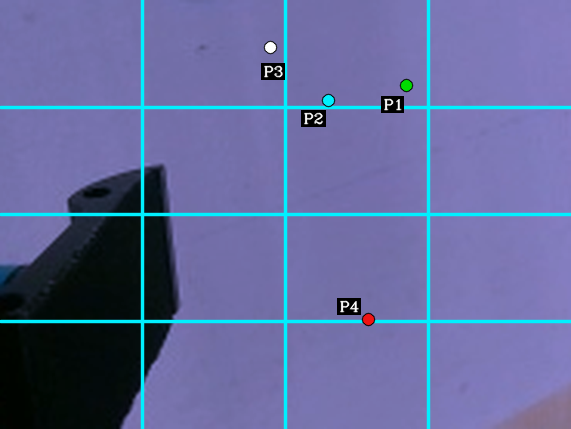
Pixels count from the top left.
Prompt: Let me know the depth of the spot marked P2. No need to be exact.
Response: Approximately 232 mm.

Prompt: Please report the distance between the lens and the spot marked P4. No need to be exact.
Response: Looks like 256 mm.

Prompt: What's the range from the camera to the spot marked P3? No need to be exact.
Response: About 222 mm from the camera.

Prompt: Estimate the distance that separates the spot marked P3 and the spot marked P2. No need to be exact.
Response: About 28 mm apart.

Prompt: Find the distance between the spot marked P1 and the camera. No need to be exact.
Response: 240 mm or so.

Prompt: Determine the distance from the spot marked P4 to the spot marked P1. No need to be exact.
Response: 89 mm or so.

